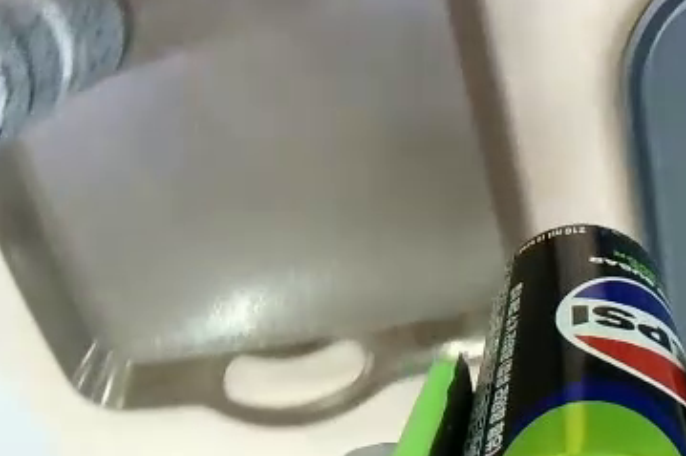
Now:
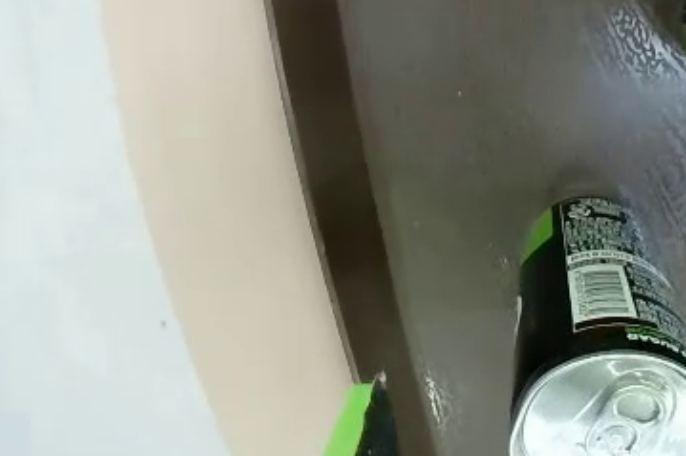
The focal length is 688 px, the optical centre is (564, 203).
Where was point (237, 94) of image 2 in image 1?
out of view
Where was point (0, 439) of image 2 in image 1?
out of view
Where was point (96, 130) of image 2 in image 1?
out of view
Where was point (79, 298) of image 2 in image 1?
out of view
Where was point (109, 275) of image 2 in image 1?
out of view
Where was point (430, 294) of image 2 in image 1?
hidden
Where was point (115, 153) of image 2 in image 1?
out of view
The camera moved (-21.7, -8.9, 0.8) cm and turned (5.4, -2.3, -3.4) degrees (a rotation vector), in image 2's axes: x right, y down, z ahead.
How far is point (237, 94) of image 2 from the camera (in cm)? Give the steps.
In image 1: out of view, so can't triangulate
Depth: about 24.7 cm
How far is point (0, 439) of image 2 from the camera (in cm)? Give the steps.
In image 1: out of view, so can't triangulate
Depth: about 30.7 cm
